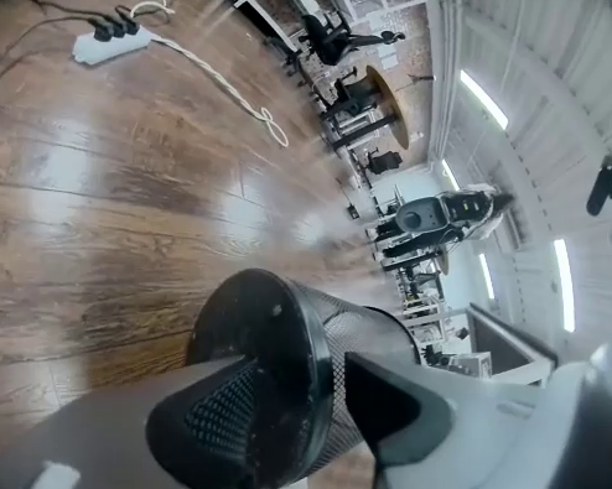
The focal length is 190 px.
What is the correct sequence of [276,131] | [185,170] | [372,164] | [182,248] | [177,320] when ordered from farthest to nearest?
[372,164] → [276,131] → [185,170] → [182,248] → [177,320]

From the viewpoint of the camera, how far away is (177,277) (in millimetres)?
207

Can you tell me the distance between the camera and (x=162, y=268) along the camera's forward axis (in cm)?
19.4

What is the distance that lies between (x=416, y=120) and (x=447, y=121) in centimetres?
77.5

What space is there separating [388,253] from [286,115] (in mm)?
1363

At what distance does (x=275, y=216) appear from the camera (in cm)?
45.6

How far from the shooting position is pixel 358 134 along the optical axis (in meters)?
1.84

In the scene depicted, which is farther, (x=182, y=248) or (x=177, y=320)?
(x=182, y=248)

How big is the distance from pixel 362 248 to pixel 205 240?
1.16 m

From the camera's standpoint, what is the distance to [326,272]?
60.8 cm

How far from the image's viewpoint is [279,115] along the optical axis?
754 millimetres

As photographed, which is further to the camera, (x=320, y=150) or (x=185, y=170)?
(x=320, y=150)

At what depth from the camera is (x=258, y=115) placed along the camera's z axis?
1.820 ft

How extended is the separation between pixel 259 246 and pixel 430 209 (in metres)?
1.55

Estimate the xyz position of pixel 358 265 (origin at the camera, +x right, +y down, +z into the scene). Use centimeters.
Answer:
(29.8, 11.6, 103.2)

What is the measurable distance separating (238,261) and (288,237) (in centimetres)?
18.7

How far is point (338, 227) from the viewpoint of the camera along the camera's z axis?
0.93 metres

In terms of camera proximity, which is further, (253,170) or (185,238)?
(253,170)

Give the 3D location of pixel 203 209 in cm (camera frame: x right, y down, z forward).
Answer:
(-16.2, -5.8, 27.8)

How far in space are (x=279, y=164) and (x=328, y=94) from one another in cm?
369.1

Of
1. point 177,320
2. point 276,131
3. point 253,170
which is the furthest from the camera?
point 276,131

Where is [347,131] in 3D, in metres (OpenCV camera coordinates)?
(0.932, -2.593, 3.973)

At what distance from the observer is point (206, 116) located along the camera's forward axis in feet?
1.13
